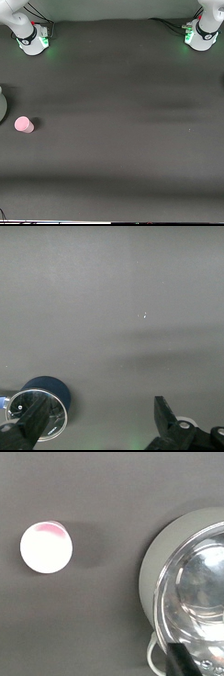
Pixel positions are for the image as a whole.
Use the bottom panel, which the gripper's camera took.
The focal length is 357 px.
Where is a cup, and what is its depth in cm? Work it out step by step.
Location: (46, 548)
Edge pixels: (20, 547), (73, 547)
Apparent span = 73 − 20 = 53 px
Physical span ≈ 7.7 cm
Depth = focal length × physical span ÷ apparent span = 357 × 7.7 ÷ 53 = 51.9 cm
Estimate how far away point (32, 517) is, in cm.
59.8
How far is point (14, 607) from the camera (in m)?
0.62
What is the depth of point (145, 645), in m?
0.63
